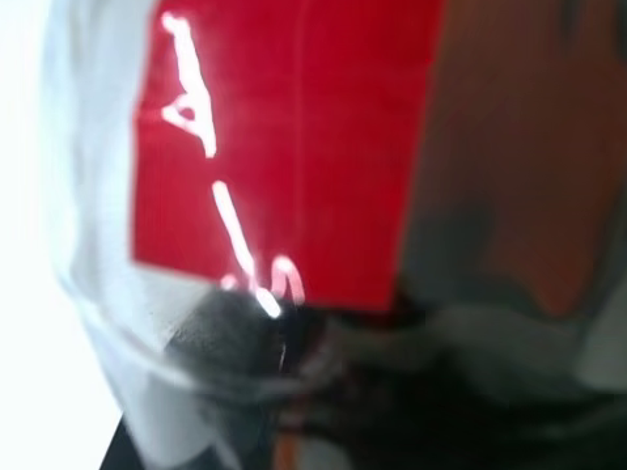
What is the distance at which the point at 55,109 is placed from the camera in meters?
0.195

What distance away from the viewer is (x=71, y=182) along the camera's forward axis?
0.189 m

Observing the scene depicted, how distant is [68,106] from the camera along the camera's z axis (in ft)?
0.627

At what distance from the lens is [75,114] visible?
0.190 metres
